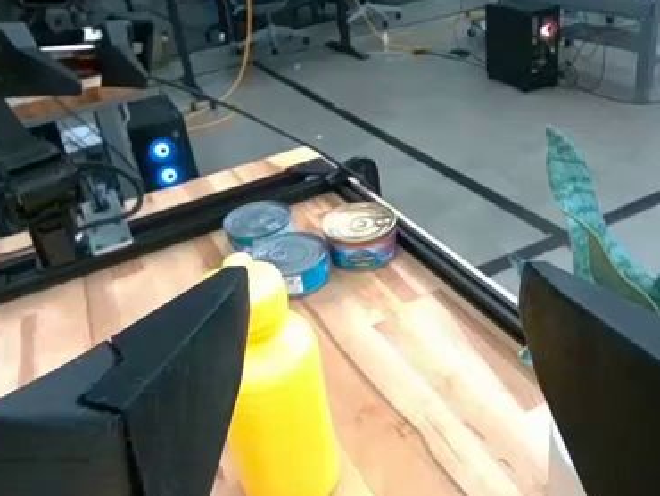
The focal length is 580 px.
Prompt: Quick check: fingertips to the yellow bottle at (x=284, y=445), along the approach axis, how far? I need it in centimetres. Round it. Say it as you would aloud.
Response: Nineteen centimetres

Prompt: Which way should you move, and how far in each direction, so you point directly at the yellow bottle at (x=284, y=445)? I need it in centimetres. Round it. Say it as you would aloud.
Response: Left five centimetres and down twenty-two centimetres

